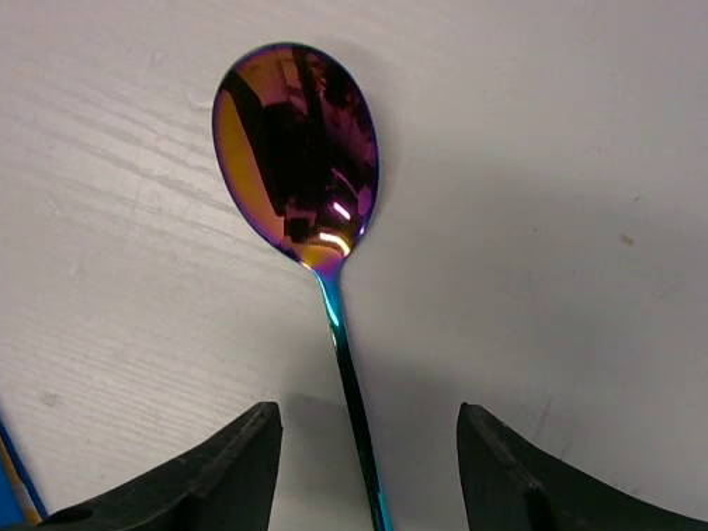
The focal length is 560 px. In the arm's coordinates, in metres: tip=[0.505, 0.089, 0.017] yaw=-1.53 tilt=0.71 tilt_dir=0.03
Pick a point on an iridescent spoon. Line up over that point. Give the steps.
Iridescent spoon: pixel (291, 115)
Going straight down, the gripper lands at: (366, 404)
Error right in the image ≈ -0.016 m
Error up in the image ≈ 0.074 m
Image right, in the arm's axes = (cos(yaw), sin(yaw)) = (cos(-1.53), sin(-1.53)) = (0.041, -0.999)
Image up, in the arm's axes = (-sin(yaw), cos(yaw)) = (0.999, 0.041)
Move = error right × image right + error up × image up = -0.016 × (0.041, -0.999) + 0.074 × (0.999, 0.041) = (0.073, 0.019) m
Goal = tip + move = (0.505, 0.089) + (0.073, 0.019) = (0.578, 0.108) m
Distance to move = √(0.073² + 0.019²) = 0.075 m
Lined up before moving (within 0.02 m)? 0.075 ≥ 0.02, so no
